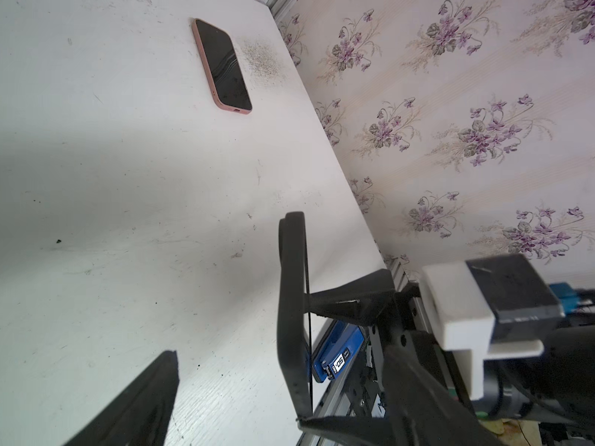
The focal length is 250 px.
[request] Along the direction of approach, how far does the pink-cased phone lie ahead of the tips? Use mm. A rough figure will do. Format: JSON
[reply] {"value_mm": 374}
[request] For alignment with the pink-cased phone, how should the TCP move across and up or down in its own frame? Use mm. A rough figure will do. Format: JSON Count right and down as positive.
[reply] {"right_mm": -98, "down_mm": -59}
